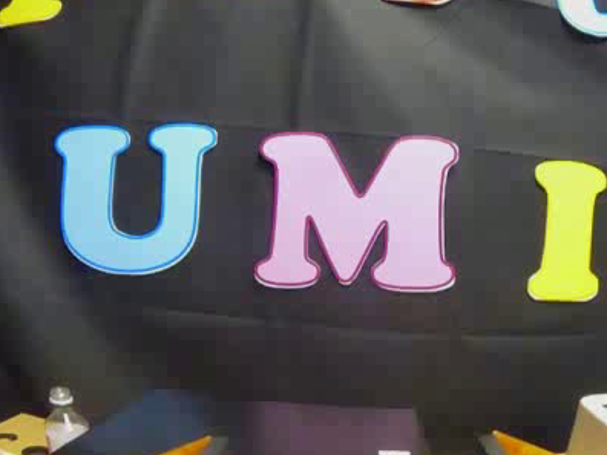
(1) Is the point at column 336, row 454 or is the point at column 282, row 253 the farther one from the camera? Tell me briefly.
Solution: The more distant is the point at column 282, row 253.
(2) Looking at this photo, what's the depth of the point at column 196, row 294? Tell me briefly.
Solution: Approximately 86.4 cm.
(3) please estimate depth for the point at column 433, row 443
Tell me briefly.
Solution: About 81.7 cm from the camera.
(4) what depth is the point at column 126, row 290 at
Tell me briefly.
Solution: Around 86.6 cm.
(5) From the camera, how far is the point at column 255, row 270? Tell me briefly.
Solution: It's roughly 86.5 cm from the lens.
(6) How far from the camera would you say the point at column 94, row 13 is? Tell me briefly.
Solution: Roughly 89.6 cm from the viewpoint.
